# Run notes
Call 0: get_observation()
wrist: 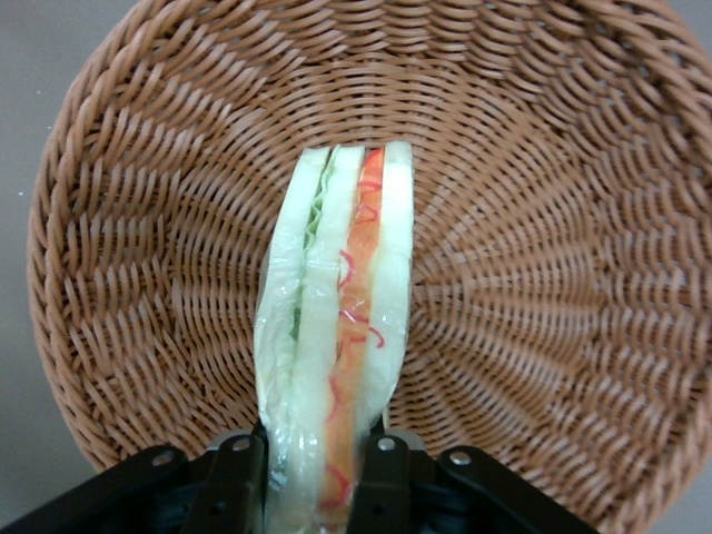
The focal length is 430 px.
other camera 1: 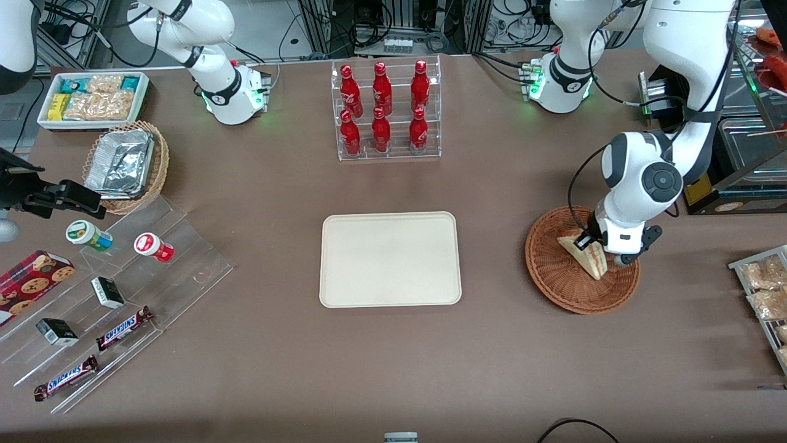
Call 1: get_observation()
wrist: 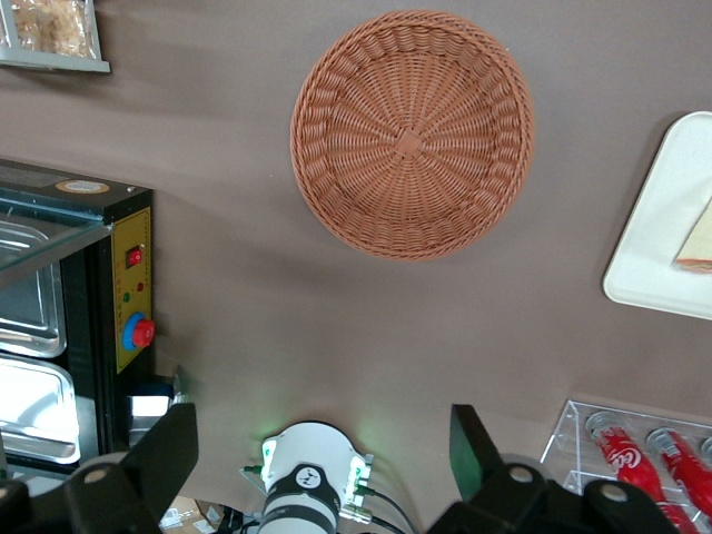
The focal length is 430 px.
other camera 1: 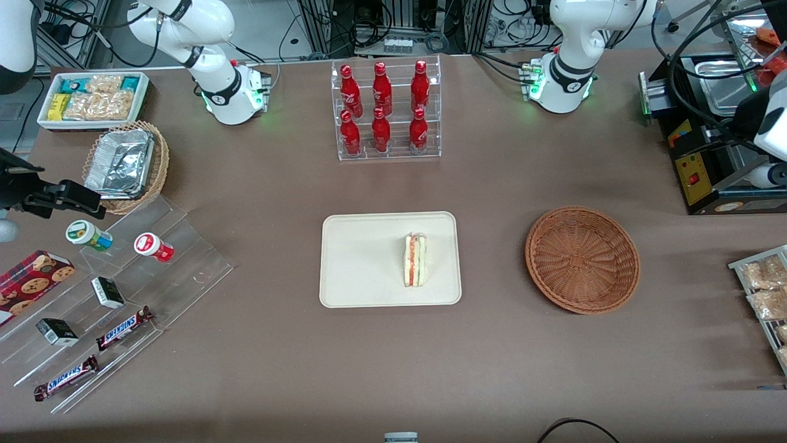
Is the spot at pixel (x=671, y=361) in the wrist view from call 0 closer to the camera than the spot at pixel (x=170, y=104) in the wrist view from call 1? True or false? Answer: true
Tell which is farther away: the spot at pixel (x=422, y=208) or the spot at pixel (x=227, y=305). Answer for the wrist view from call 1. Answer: the spot at pixel (x=227, y=305)
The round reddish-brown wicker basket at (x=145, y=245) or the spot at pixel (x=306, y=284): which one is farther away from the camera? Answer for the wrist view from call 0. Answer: the round reddish-brown wicker basket at (x=145, y=245)
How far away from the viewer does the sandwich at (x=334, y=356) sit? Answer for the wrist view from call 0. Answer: 5.4 inches
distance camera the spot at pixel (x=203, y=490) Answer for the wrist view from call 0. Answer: 3.6 inches
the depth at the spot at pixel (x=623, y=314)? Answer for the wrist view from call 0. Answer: 8.0 inches
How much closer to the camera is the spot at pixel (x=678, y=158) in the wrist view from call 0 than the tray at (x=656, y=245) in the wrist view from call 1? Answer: 17.1 inches
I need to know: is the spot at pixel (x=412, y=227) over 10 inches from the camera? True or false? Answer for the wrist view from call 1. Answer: true
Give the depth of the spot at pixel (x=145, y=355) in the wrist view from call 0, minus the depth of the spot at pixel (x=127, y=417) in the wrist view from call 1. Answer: -19.0 inches
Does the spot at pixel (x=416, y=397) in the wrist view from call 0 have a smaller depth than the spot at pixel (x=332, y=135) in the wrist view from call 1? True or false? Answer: true
